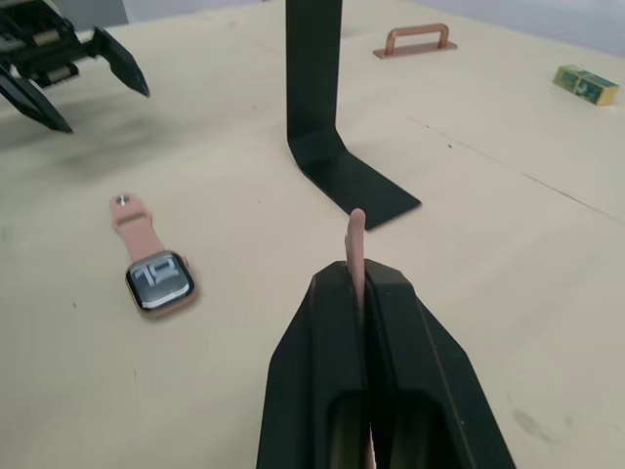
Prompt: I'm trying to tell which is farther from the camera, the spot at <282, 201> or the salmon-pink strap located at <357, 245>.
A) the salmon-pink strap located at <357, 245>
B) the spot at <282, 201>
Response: B) the spot at <282, 201>

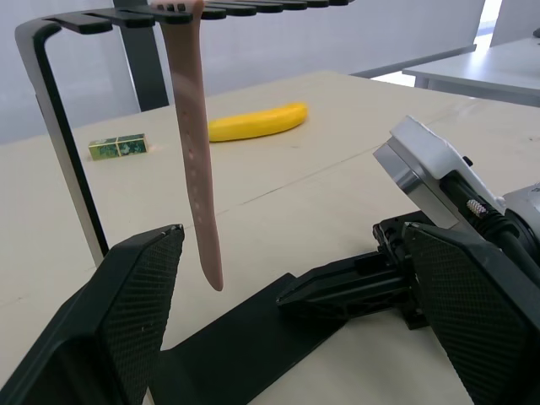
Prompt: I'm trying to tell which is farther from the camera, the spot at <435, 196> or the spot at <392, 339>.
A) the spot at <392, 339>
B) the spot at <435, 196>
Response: A) the spot at <392, 339>

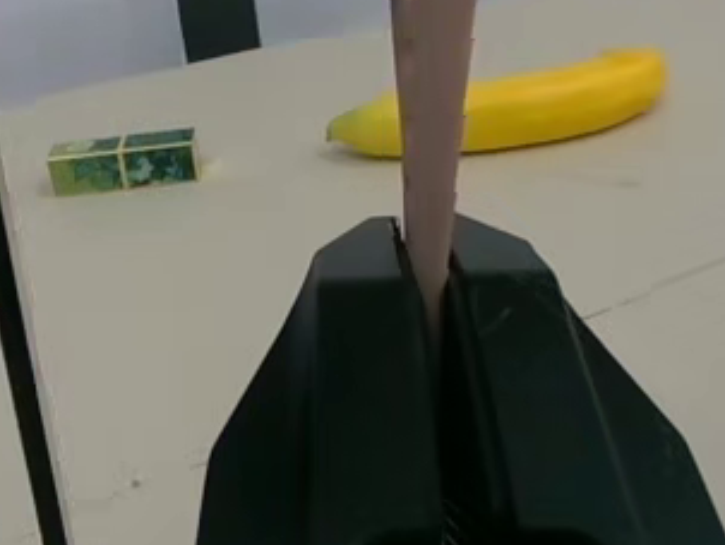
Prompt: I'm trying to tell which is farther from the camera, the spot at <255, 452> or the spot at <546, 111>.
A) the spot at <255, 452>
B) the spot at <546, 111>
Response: B) the spot at <546, 111>

